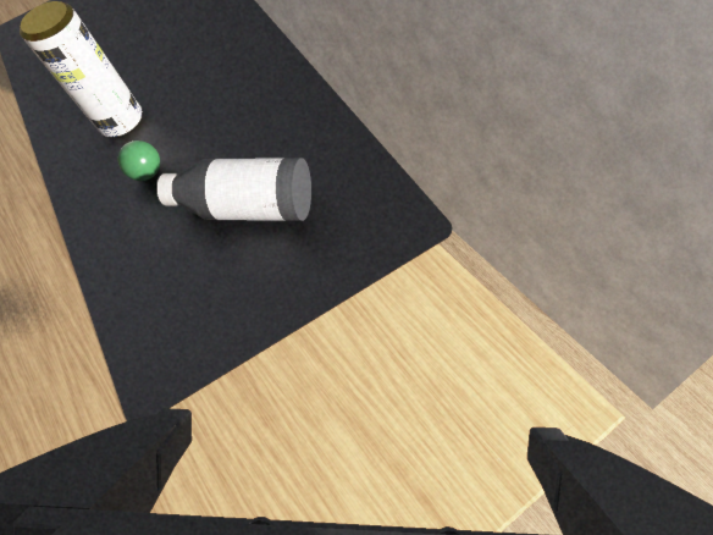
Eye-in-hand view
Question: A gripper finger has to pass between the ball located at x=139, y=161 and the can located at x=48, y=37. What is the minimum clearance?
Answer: 5 cm

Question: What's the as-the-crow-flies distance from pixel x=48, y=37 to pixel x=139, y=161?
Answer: 13 cm

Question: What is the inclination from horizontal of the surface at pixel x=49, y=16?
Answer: 0°

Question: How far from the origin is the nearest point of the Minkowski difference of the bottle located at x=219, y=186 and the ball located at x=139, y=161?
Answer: 4 cm

